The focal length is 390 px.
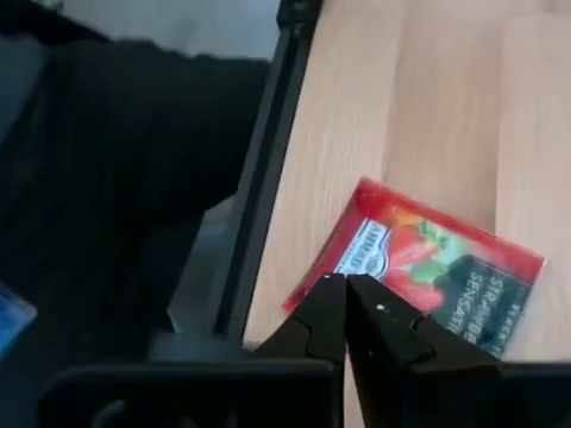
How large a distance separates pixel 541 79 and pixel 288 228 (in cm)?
12.6

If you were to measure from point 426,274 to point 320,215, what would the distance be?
0.057 meters

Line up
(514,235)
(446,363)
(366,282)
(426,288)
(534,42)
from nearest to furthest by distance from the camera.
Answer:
(446,363), (366,282), (426,288), (514,235), (534,42)

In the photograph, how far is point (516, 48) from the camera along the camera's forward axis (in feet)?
0.554

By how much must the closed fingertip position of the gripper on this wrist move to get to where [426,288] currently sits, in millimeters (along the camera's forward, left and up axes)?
(13, -29, -4)

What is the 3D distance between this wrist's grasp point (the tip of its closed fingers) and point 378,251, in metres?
0.027

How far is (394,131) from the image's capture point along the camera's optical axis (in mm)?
172

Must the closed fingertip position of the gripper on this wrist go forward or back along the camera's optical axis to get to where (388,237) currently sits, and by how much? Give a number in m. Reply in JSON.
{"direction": "forward", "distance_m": 0.022}

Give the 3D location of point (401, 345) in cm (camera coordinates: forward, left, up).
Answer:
(6.4, -2.0, -2.2)

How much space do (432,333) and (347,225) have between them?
0.072 meters

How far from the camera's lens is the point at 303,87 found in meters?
0.194

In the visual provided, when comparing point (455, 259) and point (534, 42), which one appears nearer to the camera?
point (455, 259)

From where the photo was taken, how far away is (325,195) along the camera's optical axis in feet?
0.561

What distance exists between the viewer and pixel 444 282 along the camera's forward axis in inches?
4.76

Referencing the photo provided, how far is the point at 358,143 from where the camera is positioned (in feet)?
0.576

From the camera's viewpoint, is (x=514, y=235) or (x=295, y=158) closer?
(x=514, y=235)

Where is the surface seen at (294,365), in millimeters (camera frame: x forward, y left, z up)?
(36, -1, -14)

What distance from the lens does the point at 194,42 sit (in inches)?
52.32

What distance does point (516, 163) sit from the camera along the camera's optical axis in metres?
0.151

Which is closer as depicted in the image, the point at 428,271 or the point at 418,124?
the point at 428,271

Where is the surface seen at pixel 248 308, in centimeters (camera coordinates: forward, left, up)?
(16.0, 1.5, -3.9)

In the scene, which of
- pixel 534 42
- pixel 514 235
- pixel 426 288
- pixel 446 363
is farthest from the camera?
pixel 534 42

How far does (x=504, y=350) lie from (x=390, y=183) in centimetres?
7.8

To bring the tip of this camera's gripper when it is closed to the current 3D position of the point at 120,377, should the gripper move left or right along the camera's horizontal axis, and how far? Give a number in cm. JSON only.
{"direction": "left", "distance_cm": 3.2}

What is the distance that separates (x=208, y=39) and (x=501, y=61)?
1303 mm

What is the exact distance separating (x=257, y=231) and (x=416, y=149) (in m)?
0.079

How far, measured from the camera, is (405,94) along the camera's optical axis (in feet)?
0.581
